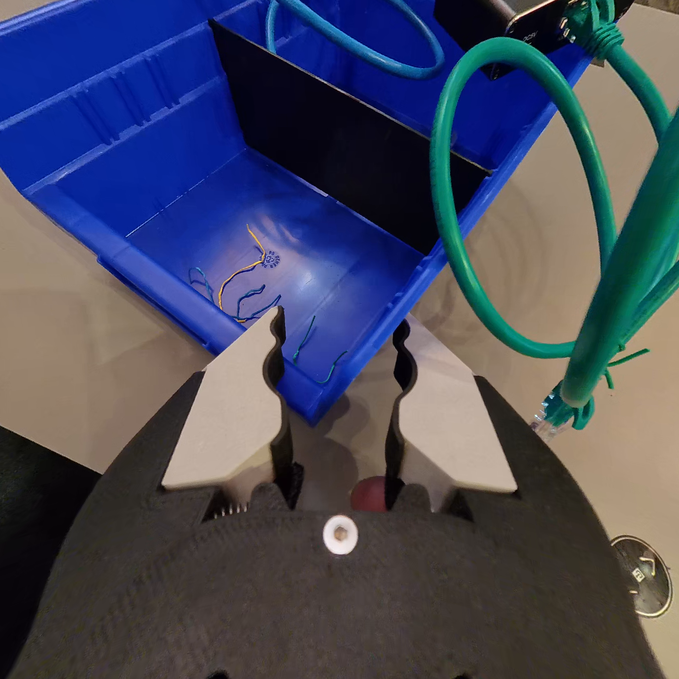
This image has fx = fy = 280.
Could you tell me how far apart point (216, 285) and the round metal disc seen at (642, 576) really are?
Straight line: 29.8 cm.
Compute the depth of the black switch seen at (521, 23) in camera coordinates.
13.7 cm from the camera.
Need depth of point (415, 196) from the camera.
Approximately 18.2 cm.
